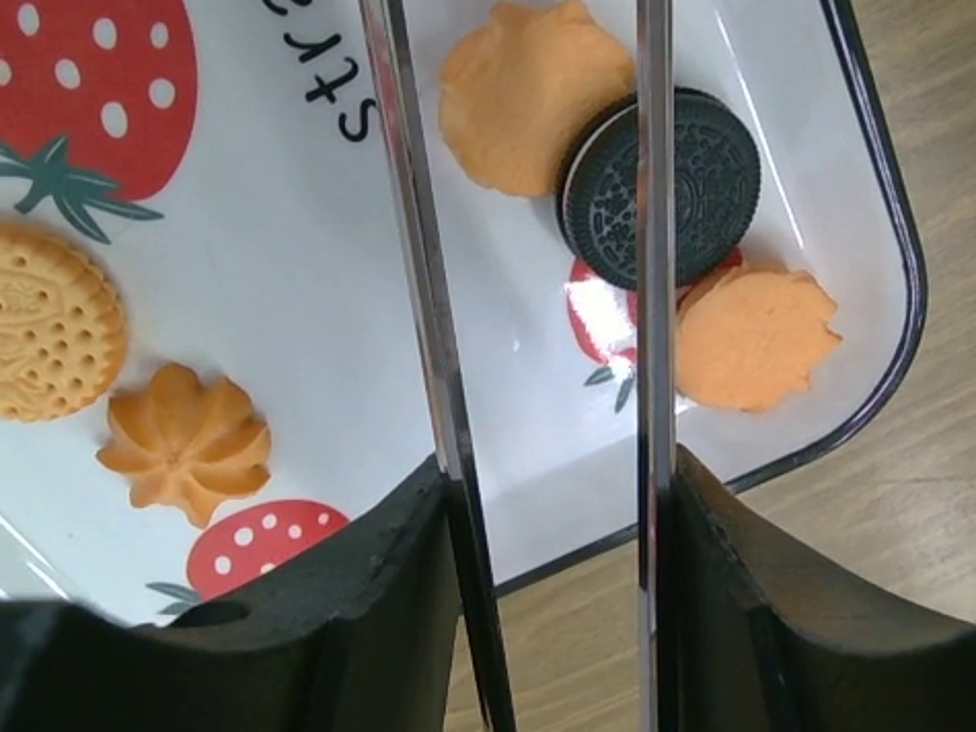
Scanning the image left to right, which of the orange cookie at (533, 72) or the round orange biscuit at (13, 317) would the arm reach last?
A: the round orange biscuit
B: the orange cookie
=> B
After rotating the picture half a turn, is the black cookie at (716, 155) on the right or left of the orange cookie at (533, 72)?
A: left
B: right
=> A
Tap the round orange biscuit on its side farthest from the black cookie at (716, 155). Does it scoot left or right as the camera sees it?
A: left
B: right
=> B
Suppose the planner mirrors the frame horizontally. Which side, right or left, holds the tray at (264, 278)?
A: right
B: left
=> A
